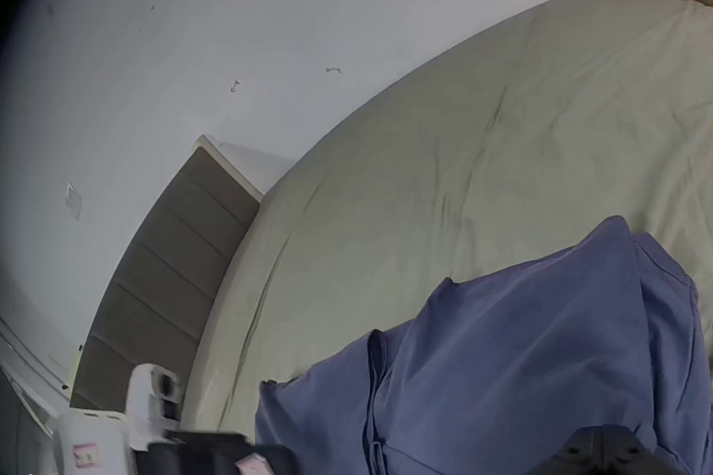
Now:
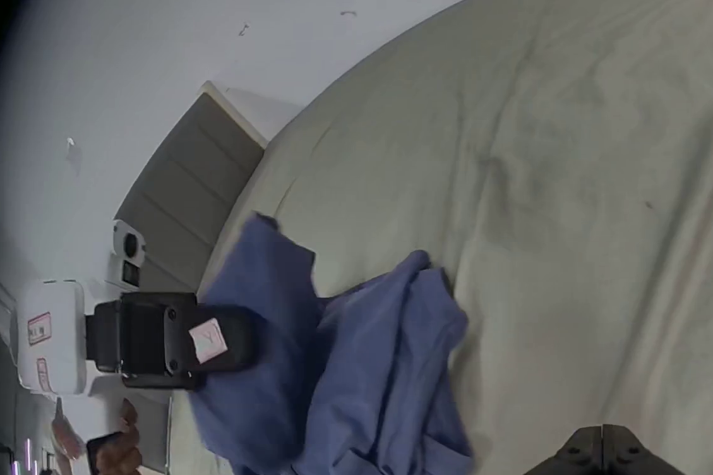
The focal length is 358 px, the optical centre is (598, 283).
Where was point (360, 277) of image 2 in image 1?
[351, 337]
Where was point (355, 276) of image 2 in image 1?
[346, 336]
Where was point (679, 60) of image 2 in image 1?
[631, 109]
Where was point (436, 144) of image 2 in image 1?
[415, 205]
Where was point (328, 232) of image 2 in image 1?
[319, 292]
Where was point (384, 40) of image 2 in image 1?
[368, 97]
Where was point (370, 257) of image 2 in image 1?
[359, 314]
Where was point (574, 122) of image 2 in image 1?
[535, 179]
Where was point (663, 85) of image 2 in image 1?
[616, 136]
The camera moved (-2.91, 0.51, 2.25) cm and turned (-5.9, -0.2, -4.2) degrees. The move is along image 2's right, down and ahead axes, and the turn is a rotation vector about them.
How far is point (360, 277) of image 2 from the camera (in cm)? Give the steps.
Same point in image 1: (351, 337)
Lens distortion: too large to triangulate
Depth by eye ≈ 28.7 cm
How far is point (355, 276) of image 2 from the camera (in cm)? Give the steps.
Same point in image 1: (346, 336)
Lens distortion: too large to triangulate
Depth by eye ≈ 29.1 cm
